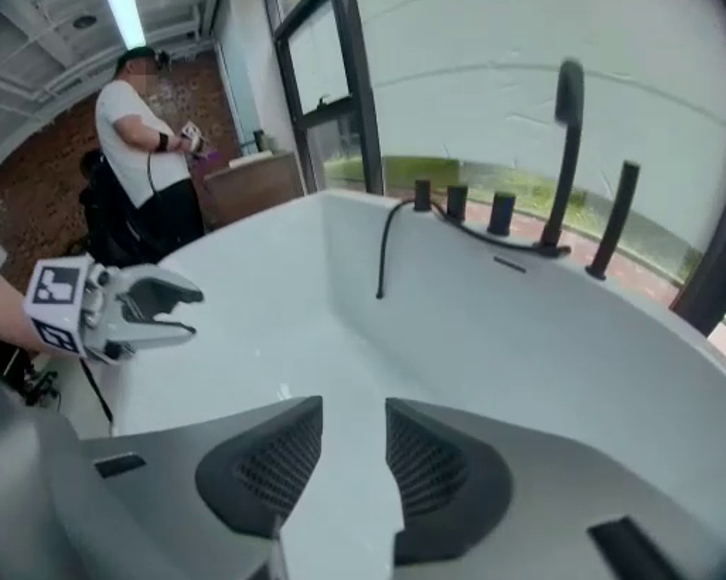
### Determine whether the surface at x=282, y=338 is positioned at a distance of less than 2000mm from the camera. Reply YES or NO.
YES

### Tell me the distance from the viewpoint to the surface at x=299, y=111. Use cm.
143.0cm

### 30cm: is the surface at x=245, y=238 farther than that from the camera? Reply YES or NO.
YES

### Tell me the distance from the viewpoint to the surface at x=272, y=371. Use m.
0.682m

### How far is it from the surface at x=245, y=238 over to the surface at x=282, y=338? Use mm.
404mm

